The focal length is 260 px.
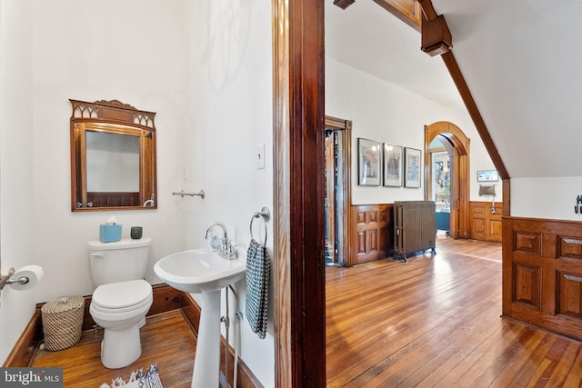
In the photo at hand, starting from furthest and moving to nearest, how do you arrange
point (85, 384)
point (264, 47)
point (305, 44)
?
point (85, 384) → point (264, 47) → point (305, 44)

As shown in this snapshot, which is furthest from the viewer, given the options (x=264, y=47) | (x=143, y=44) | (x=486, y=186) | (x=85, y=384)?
(x=486, y=186)

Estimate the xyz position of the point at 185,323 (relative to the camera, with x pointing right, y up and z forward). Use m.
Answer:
(-0.93, -1.15, 2.29)

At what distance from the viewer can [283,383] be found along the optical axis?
41.2 inches

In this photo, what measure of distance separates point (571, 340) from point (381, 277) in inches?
66.2

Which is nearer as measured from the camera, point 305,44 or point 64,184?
point 305,44

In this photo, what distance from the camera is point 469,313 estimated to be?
2.35 meters

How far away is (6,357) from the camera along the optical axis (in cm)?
146

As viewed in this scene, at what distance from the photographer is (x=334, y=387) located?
1.47 metres

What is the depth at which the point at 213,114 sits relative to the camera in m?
1.89

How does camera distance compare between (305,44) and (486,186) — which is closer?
(305,44)

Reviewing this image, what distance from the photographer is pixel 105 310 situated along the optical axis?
1637mm

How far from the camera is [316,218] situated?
3.55ft

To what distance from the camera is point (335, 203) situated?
156 inches

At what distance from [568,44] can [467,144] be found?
521cm

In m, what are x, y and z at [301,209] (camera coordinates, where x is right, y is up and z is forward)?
(0.04, -0.06, 1.04)

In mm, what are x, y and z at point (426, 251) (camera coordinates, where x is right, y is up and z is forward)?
(2466, -1046, 4750)

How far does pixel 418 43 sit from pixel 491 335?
124 inches

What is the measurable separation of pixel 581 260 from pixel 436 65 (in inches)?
117

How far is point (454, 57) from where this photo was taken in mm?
1943

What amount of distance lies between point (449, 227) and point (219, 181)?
6259 mm

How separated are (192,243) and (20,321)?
1.16 m
